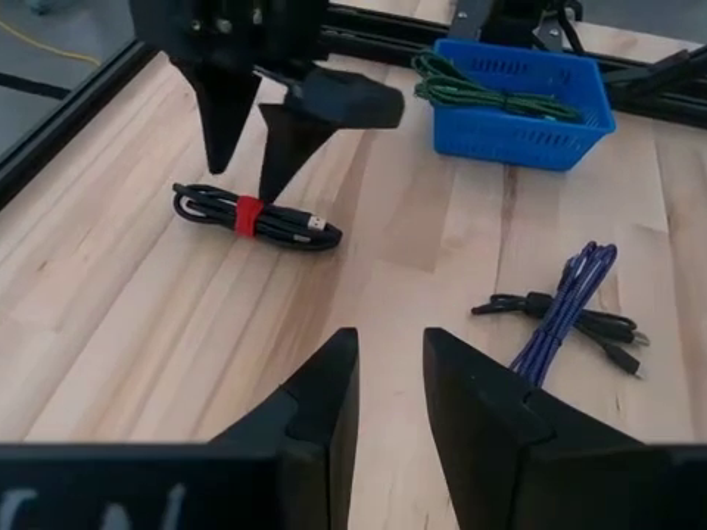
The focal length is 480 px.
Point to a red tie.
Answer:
(246, 217)

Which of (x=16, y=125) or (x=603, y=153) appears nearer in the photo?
(x=603, y=153)

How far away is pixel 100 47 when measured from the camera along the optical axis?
6.602 ft

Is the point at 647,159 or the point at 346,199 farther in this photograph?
the point at 647,159

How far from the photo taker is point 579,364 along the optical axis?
31.9 centimetres

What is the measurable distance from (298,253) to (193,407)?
132 millimetres

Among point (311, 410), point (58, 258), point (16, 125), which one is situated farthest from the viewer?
point (16, 125)

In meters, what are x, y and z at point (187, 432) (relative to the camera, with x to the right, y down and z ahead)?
(-0.097, 0.098, 0.277)

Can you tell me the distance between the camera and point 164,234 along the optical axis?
0.363m

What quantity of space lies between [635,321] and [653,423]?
75mm

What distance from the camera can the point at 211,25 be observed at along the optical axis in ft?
0.767

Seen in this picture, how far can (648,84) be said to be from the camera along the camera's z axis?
18.48 inches

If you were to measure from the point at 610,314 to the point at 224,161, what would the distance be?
0.297 m

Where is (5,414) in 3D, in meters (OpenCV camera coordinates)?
(-0.205, 0.088, 0.275)

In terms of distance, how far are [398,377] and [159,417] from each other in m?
0.147

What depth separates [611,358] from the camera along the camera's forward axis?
32.2 cm

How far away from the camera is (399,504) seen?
0.261 metres

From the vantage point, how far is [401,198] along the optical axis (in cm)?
40.2
